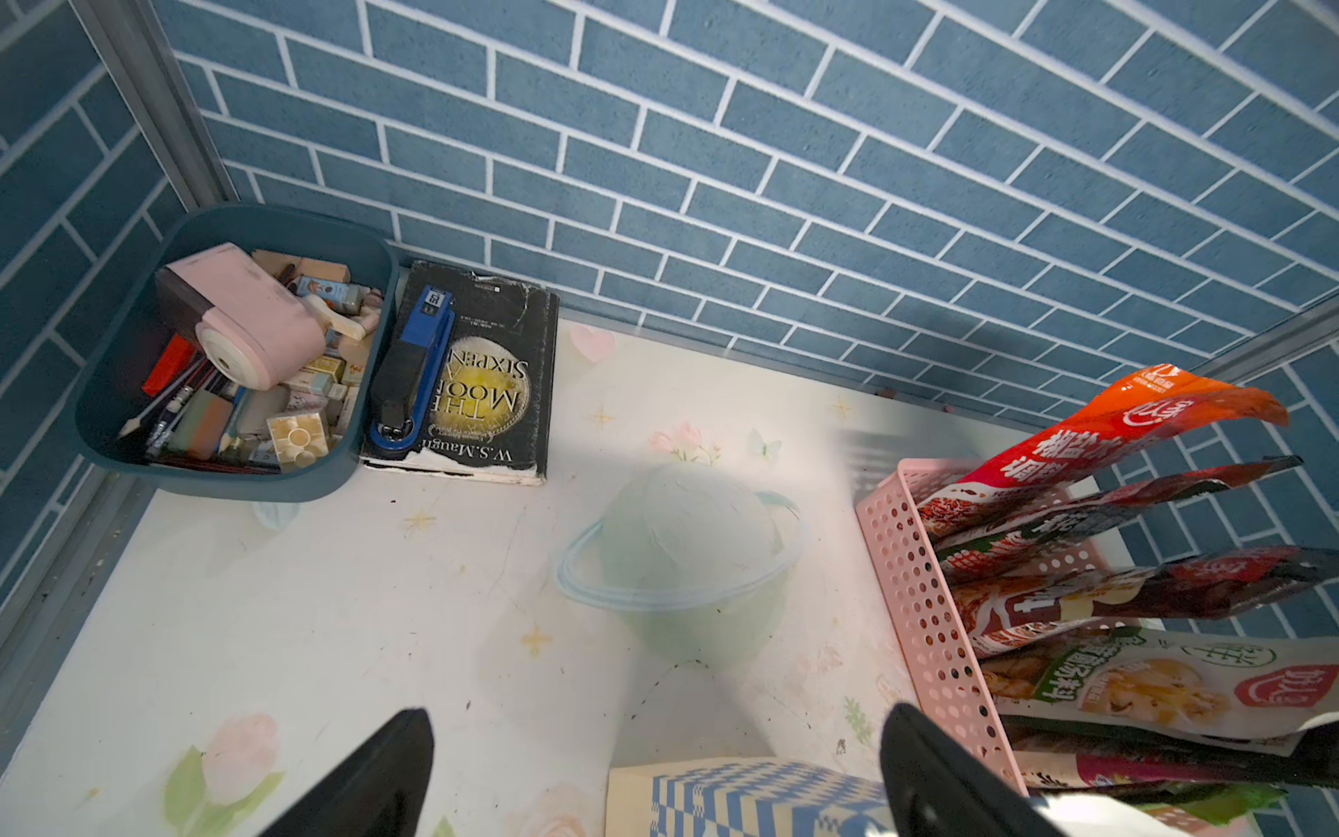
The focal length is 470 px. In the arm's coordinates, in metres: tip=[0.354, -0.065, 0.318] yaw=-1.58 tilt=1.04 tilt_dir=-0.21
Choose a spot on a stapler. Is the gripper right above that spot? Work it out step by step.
Stapler: pixel (412, 361)
Going straight down, the gripper lands at: (519, 740)
Error right in the image ~ -0.126 m
Error up in the image ~ 0.244 m
Image right, in the arm's axes = (cos(yaw), sin(yaw)) = (cos(-1.58), sin(-1.58)) = (-0.009, -1.000)
Image up, in the arm's axes = (-sin(yaw), cos(yaw)) = (1.000, -0.009)
Move = error right * image right + error up * image up = -0.126 * (-0.009, -1.000) + 0.244 * (1.000, -0.009) = (0.245, 0.124) m
New position = tip + move = (0.354, -0.065) + (0.245, 0.124) = (0.599, 0.059) m
Length of the move = sqrt(0.245**2 + 0.124**2) = 0.275 m
Lined up (within 0.02 m)? 0.275 >= 0.02, so no
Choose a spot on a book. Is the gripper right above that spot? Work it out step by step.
Book: pixel (498, 348)
Going straight down, the gripper lands at: (519, 740)
Error right in the image ~ -0.069 m
Error up in the image ~ 0.314 m
Image right, in the arm's axes = (cos(yaw), sin(yaw)) = (cos(-1.58), sin(-1.58)) = (-0.009, -1.000)
Image up, in the arm's axes = (-sin(yaw), cos(yaw)) = (1.000, -0.009)
Move = error right * image right + error up * image up = -0.069 * (-0.009, -1.000) + 0.314 * (1.000, -0.009) = (0.315, 0.066) m
New position = tip + move = (0.354, -0.065) + (0.315, 0.066) = (0.669, 0.001) m
Length of the move = sqrt(0.315**2 + 0.066**2) = 0.322 m
Lined up (within 0.02 m)? 0.322 >= 0.02, so no
